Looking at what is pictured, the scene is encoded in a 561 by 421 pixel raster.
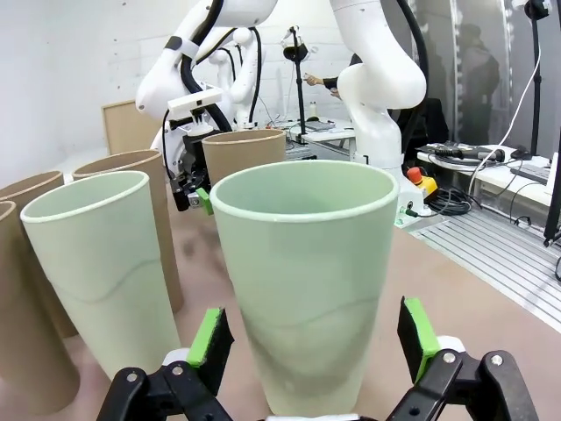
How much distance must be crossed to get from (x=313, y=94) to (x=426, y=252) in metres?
3.071

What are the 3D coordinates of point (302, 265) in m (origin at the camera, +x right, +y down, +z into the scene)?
(0.007, 0.018, 0.114)

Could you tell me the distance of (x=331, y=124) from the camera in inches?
95.78

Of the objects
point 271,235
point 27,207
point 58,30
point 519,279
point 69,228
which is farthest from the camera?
point 58,30

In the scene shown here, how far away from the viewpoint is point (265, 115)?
2.813 m

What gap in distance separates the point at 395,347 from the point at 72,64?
3477 mm

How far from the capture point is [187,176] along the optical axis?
445 millimetres

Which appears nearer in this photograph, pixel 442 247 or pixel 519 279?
pixel 519 279

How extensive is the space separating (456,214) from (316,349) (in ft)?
2.711

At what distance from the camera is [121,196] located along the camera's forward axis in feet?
0.495

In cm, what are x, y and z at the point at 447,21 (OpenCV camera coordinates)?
(175.4, -207.8, 260.4)

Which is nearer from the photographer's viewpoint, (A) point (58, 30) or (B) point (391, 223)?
(B) point (391, 223)

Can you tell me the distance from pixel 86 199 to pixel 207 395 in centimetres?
18.2

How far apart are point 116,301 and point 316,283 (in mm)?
119

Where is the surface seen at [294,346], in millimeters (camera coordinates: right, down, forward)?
(5, 60, 138)

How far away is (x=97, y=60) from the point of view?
255.4 cm

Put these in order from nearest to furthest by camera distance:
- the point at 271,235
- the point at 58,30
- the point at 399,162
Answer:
the point at 271,235 < the point at 399,162 < the point at 58,30

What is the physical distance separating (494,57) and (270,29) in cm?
228.4

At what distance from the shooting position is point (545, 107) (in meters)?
1.994

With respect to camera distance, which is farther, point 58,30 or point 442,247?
point 58,30

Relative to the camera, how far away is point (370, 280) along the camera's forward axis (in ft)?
0.425

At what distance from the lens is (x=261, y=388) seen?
8.54 inches

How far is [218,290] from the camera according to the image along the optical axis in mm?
343
